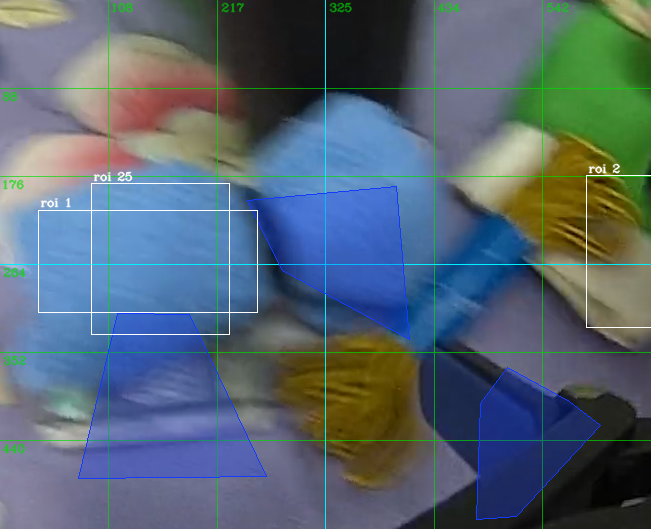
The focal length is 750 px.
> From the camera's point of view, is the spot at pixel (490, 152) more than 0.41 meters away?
No.
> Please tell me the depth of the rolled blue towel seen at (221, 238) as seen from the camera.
About 0.184 meters.
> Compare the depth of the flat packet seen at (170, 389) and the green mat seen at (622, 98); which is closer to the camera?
The flat packet is closer to the camera.
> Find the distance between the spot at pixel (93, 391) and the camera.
Maybe 0.192 meters.
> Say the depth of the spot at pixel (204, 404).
About 0.195 meters.
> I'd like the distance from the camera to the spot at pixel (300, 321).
0.221 meters, roughly.
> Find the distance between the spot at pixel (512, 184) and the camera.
About 0.242 meters from the camera.
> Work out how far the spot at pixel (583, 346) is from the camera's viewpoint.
Its depth is about 0.217 meters.
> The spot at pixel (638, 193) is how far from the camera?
About 0.232 meters from the camera.
